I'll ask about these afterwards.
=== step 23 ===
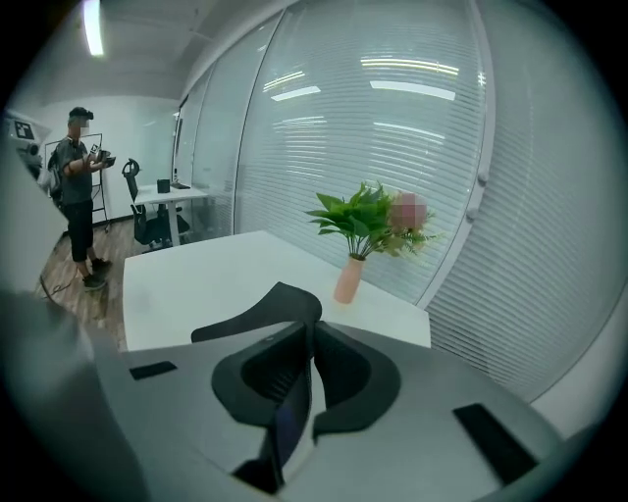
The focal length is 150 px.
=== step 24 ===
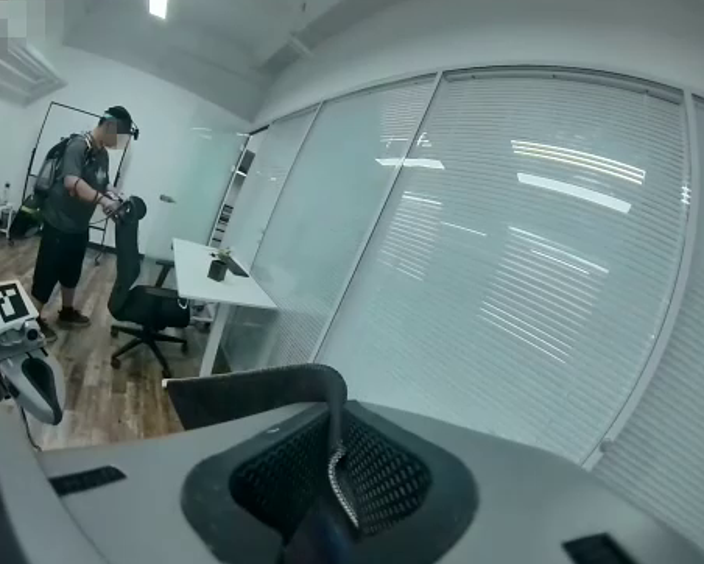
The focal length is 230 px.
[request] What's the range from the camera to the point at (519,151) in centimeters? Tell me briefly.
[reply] The depth is 72.5 cm.
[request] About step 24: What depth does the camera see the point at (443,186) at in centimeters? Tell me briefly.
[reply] Estimated at 91.9 cm.
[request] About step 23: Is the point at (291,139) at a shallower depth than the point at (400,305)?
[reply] No
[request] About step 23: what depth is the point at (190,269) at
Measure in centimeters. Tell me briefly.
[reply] Looks like 37.0 cm.
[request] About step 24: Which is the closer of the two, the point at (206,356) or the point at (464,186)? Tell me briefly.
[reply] That would be the point at (464,186).
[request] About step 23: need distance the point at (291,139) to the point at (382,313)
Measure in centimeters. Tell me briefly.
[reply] Roughly 74.4 cm.
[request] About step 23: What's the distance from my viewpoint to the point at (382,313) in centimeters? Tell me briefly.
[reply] Estimated at 38.0 cm.
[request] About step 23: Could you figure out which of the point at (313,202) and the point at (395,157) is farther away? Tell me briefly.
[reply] The point at (313,202) sits farther back.
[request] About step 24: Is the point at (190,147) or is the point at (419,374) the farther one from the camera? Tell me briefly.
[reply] The point at (190,147), it's more distant.
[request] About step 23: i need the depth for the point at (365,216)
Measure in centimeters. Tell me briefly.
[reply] That's 26.2 cm.
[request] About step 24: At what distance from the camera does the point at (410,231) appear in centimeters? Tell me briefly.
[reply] Approximately 98.3 cm.
